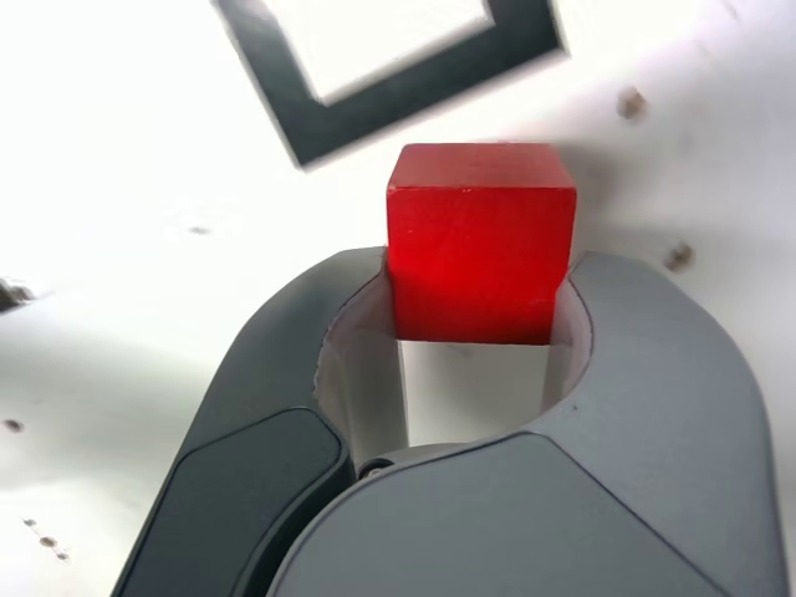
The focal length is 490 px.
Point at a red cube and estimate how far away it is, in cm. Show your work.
Pixel: (479, 212)
Edges: (388, 243), (570, 243)
Apparent size = 570 − 388 = 182 px
True size ≈ 3.8 cm
Depth = focal length × true size ÷ apparent size = 490 × 3.8 ÷ 182 = 10.2 cm
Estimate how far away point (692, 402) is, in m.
0.065
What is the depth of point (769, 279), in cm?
16.7
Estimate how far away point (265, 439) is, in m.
0.071
